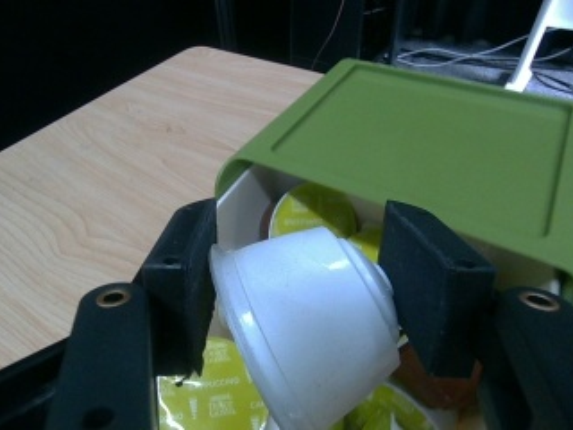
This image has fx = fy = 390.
The recessed top panel @ (427, 135) or the white plastic coffee capsule @ (312, 326), farther from camera?
the recessed top panel
Give me the depth of pixel (380, 368). No need to be exact.
8 centimetres
Kindly provide the distance between the white plastic coffee capsule @ (312, 326) and the open white tray @ (240, 203). No need to be exact.
12 centimetres
Tell me the distance from the camera to pixel (427, 113). No need to be exact.
21 centimetres
